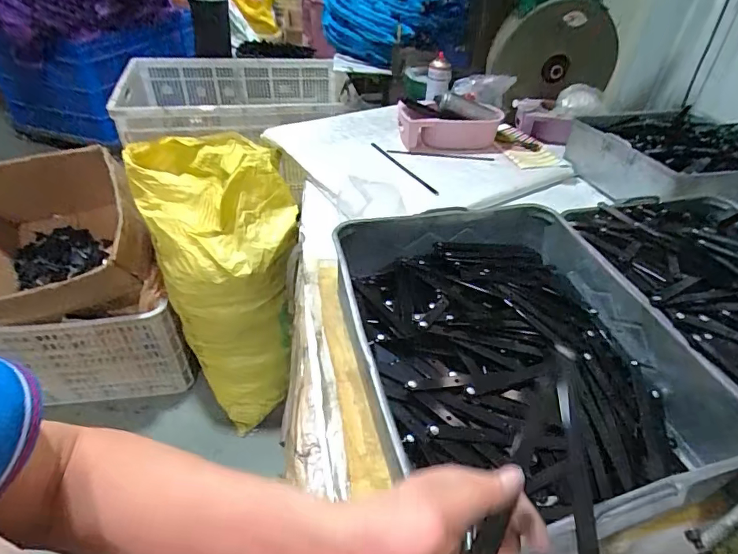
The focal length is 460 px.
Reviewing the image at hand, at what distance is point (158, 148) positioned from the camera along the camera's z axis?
4.483ft

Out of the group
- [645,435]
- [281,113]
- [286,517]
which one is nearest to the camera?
[286,517]

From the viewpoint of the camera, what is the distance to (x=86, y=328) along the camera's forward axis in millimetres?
1348

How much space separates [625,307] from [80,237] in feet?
5.04

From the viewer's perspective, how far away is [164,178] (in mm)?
1175

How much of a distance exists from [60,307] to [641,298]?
1469 millimetres

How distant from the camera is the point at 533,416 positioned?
0.57 m

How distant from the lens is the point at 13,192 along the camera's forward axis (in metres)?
1.49

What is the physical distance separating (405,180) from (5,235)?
4.173 feet

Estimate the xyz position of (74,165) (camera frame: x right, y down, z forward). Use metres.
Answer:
(-0.876, -0.335, 1.445)

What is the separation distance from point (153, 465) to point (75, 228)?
4.608 feet

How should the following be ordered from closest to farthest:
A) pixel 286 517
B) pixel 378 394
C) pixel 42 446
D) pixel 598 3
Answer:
pixel 286 517 → pixel 42 446 → pixel 378 394 → pixel 598 3

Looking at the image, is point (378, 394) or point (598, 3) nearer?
point (378, 394)

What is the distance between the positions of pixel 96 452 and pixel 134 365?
1.25 metres

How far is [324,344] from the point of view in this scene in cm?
71.1

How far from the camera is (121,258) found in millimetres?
1333

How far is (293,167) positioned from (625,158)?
2.776 ft

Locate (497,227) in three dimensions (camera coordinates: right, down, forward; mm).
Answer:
(226, -86, 782)

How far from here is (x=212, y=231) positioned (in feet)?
3.94

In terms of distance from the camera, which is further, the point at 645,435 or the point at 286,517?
the point at 645,435

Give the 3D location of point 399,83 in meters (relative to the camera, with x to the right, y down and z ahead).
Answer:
(0.125, -0.755, 1.781)

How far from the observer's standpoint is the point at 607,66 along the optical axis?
150.8 centimetres

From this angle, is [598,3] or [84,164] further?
[84,164]
